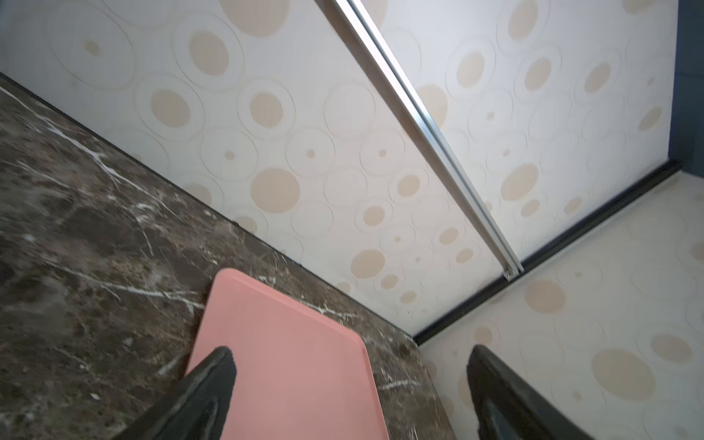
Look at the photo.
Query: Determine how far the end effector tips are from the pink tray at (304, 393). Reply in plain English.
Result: Straight-line range from the fingertips to the pink tray at (304, 393): 36.0 cm.
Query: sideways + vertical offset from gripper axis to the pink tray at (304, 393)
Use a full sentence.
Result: The gripper should go 6.9 cm to the left and 31.2 cm down.
